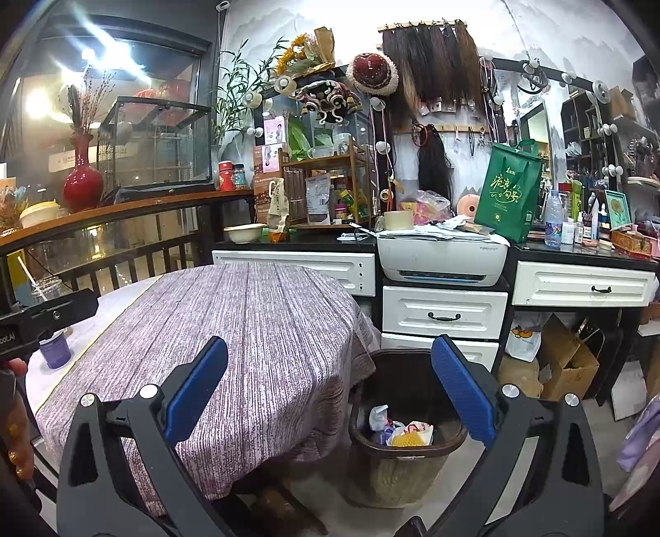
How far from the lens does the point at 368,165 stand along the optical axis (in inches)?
42.53

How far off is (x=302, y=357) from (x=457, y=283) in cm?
60.4

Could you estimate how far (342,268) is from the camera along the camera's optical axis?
877 mm

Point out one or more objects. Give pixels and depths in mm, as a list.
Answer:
- white printer (444, 258): 700 mm
- dark waste bin (406, 438): 483 mm

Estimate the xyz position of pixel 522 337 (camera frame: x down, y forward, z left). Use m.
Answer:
(0.295, 0.814, -0.801)

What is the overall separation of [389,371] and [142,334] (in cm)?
56.0

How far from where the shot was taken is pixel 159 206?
0.901 metres

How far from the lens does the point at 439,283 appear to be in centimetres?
75.5

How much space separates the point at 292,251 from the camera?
0.963m

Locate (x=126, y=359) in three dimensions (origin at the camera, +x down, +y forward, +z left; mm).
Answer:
(144, 281, 319)

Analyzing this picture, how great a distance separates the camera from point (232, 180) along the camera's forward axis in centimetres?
125.9

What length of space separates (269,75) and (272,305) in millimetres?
1392

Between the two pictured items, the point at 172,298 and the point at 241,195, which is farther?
the point at 241,195

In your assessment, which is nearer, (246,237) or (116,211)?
(116,211)

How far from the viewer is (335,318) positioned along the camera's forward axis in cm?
41.4

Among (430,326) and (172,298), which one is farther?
(430,326)

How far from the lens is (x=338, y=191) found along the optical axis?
1.111 meters

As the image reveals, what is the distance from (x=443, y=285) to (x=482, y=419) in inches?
30.37
